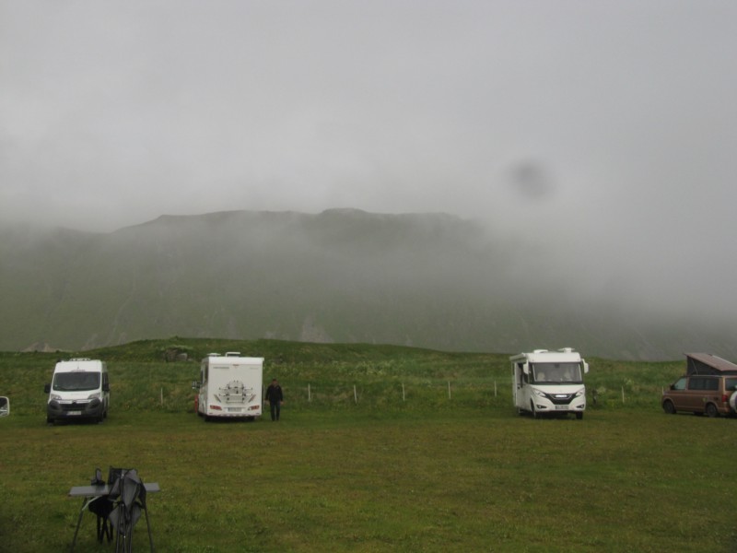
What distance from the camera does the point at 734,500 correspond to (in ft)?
40.5

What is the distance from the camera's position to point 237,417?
2969 cm

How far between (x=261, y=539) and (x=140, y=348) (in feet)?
220

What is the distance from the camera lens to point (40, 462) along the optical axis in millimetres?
17031

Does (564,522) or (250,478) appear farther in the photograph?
(250,478)

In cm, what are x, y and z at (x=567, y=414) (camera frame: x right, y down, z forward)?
(922, 637, 3089)

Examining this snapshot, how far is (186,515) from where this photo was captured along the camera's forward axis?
1080 centimetres

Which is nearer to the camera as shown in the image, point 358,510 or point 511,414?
point 358,510

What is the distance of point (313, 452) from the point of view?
1905cm

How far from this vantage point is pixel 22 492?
12.6m

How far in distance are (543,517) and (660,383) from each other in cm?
3886

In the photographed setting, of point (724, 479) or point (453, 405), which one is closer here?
point (724, 479)

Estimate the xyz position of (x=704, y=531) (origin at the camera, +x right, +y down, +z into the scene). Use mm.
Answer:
(5098, 3867, 10141)

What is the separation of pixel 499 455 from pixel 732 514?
7339mm

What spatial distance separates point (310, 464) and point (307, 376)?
2883 centimetres

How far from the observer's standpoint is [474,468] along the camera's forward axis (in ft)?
52.3

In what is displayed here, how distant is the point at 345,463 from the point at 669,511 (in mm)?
7921

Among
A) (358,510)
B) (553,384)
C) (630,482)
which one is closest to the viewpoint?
(358,510)

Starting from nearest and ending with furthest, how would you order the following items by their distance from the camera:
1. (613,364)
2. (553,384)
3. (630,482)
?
(630,482), (553,384), (613,364)

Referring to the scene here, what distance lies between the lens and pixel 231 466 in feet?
53.0

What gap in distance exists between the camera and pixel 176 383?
40156mm

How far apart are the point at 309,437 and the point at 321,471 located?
7.63 metres

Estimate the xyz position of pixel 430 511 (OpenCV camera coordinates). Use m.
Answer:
(1.06, 3.98, 11.34)
